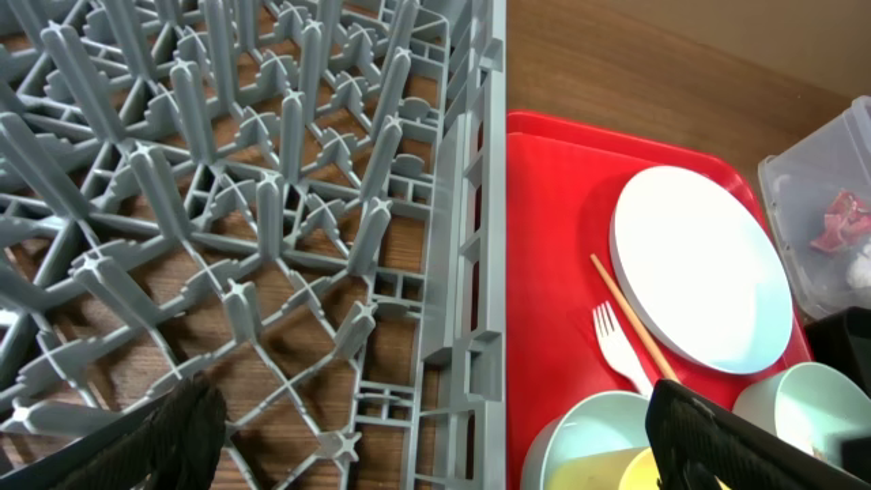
Operator: What's the left/right, up/down, in/out move that gets the jaws onto the grey rack at pixel (123, 63)?
Robot: Left: 20.5 cm; up: 5.4 cm; forward: 23.8 cm
Operator: What is the Euclidean distance from the gripper fingertips to the red tray at pixel (576, 161)?
Robot: Around 34.2 cm
Operator: Figure out the distance from the fingertips to the plate at pixel (694, 256).
Robot: Around 37.2 cm
Operator: to reach the small bowl at pixel (600, 428) the gripper should move how much each direction in its frame
Robot: Right: 10.6 cm; down: 15.6 cm; forward: 13.1 cm
